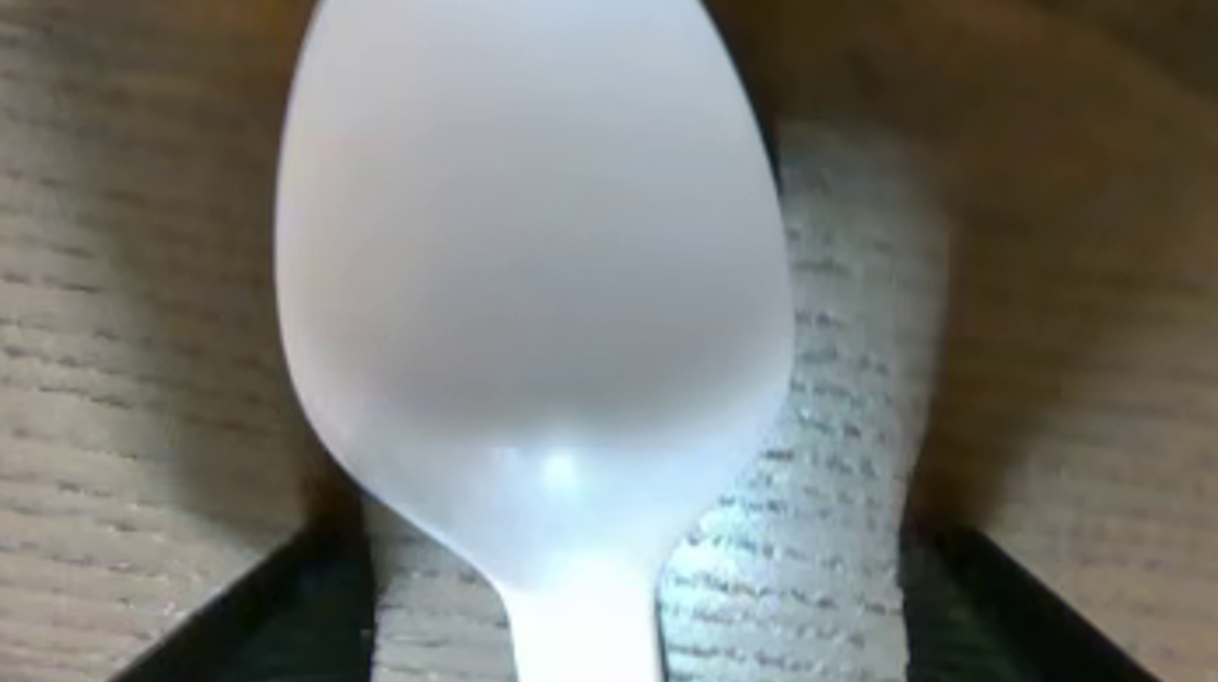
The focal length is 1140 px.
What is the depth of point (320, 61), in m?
0.070
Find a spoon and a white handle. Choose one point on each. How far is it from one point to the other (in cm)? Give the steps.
Spoon: at (530, 222), depth ≈ 7.0 cm
White handle: at (586, 631), depth ≈ 9.4 cm
Difference in the image plane ≈ 3.5 cm
Depth difference = 9.4 - 7.0 = 2.4 cm
Total distance = sqrt(difference in the image plane^2 + depth difference^2) = sqrt(3.5^2 + 2.4^2) = 4.2 cm
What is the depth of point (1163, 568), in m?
0.098
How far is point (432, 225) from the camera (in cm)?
7.0
